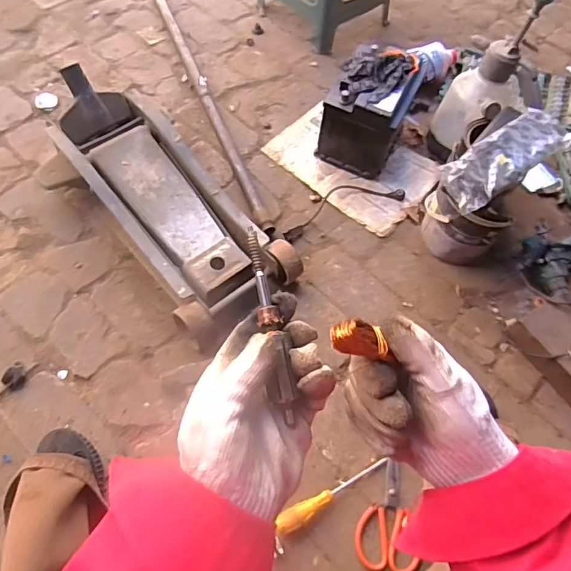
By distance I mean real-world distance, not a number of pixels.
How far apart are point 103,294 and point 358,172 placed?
0.633 meters

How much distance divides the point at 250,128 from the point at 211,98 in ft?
0.409

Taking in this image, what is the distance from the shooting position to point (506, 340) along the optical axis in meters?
0.970

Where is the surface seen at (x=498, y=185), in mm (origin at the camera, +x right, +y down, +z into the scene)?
(383, -180, 875)

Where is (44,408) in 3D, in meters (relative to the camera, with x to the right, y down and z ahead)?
(-0.420, 0.215, 0.828)

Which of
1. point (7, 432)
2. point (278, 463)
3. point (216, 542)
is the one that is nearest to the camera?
point (216, 542)

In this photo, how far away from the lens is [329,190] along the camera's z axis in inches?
43.49

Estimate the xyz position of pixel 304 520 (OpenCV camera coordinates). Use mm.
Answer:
(29, 373, 754)

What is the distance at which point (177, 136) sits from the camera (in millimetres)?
988

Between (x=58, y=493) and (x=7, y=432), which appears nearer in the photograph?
(x=58, y=493)

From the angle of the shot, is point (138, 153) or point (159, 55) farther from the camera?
point (159, 55)

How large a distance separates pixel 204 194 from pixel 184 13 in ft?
2.336

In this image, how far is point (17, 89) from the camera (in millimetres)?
1191

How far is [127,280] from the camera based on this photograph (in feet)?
3.177

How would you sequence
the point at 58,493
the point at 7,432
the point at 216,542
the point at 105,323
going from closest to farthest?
the point at 216,542
the point at 58,493
the point at 7,432
the point at 105,323

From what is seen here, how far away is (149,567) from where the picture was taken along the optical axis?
0.262 metres

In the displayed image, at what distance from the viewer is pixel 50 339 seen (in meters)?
0.885

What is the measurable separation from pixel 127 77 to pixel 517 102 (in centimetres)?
95.1

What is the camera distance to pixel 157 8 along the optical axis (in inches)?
52.89

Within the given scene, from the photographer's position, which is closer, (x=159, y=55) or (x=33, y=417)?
(x=33, y=417)

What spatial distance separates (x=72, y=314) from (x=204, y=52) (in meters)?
0.775

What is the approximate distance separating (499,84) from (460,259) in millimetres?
379

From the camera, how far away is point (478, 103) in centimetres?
105.1
